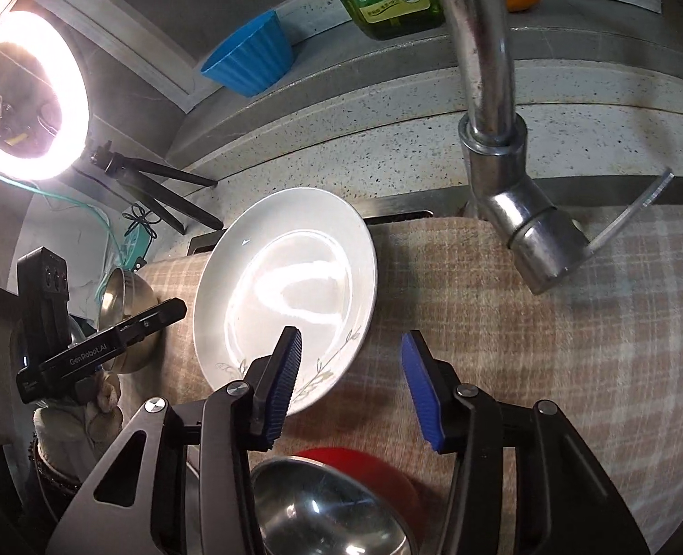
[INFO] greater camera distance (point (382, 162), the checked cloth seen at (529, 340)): Point (382, 162).
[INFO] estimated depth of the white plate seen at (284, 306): 23cm.
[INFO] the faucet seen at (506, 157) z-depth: 11cm.
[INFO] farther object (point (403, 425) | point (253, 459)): Point (253, 459).
